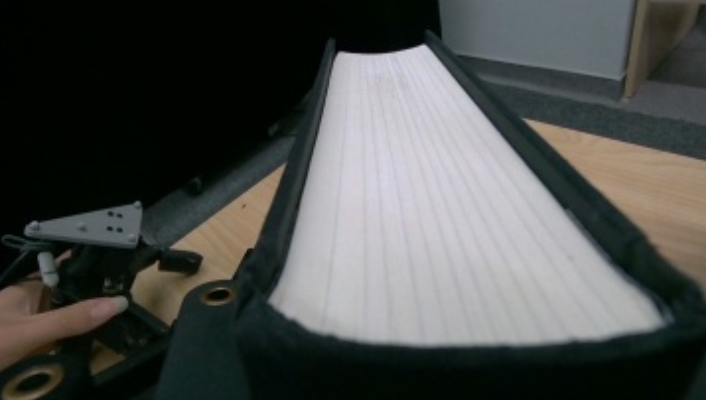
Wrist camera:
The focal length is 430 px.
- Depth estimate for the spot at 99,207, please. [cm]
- ~138.1 centimeters
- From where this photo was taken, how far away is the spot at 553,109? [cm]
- ~148.8 centimeters
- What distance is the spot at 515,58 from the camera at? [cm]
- ~160.7 centimeters
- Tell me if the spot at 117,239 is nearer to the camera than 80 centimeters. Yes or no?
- yes
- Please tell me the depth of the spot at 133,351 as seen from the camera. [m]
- ~0.339 meters
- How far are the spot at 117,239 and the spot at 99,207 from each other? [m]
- ~1.224 meters
